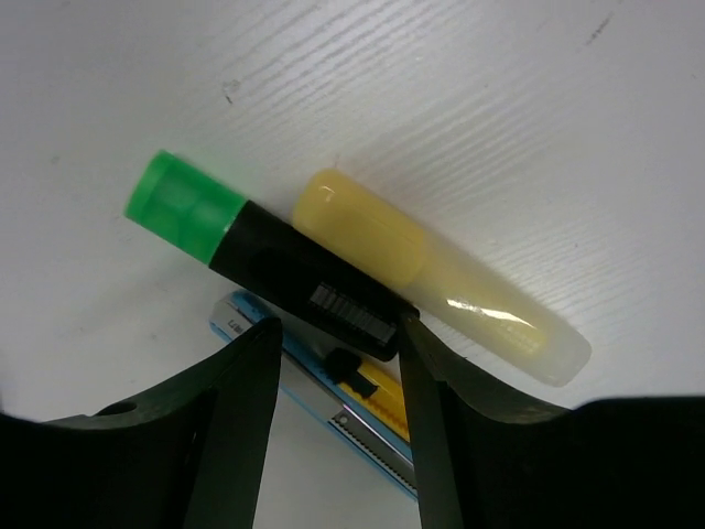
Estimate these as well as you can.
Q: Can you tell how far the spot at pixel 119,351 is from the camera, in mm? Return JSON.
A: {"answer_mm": 176}
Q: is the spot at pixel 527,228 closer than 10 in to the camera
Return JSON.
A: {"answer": true}
